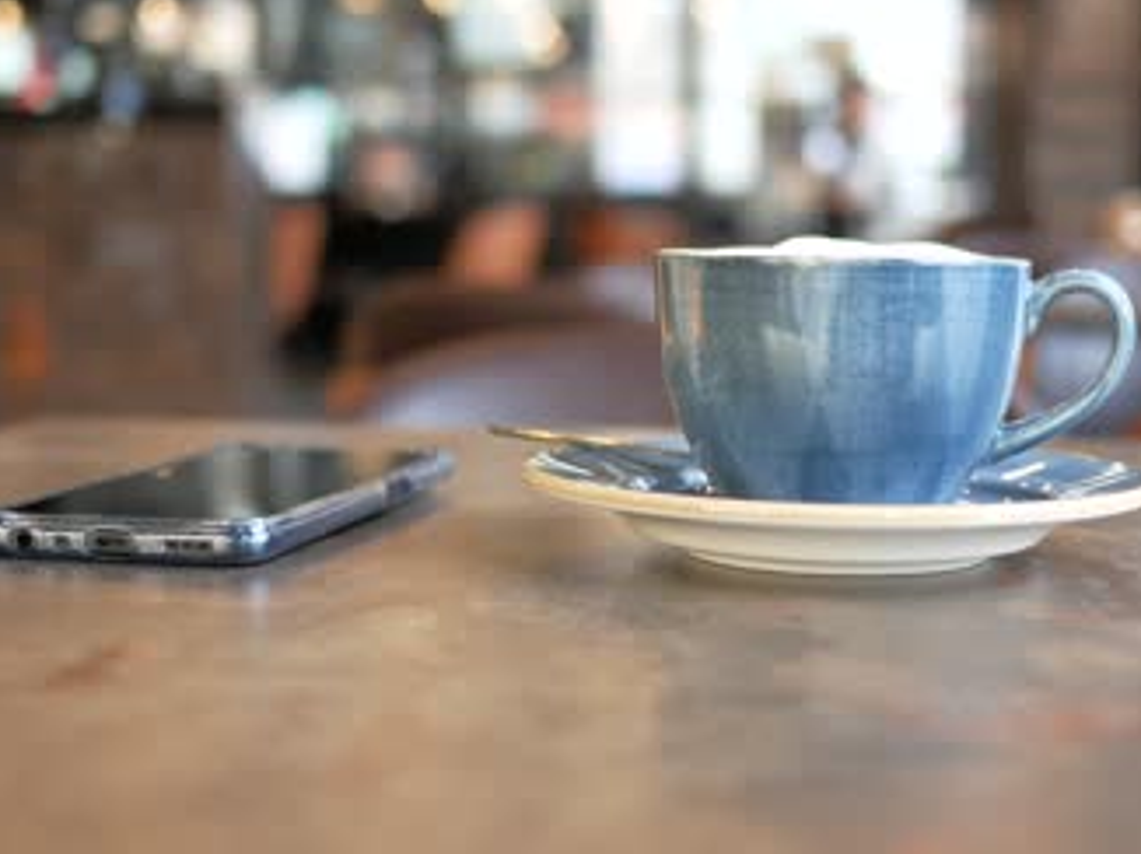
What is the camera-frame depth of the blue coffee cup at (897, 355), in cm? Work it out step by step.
Edges: (660, 355), (1133, 355)
Real size across the line of sight ≈ 15.5 cm
Size in the image = 1133 − 660 = 473 px
Focal length ≈ 2010 px
Depth = focal length × real size / size in the image = 2010 × 15.5 / 473 = 65.9 cm
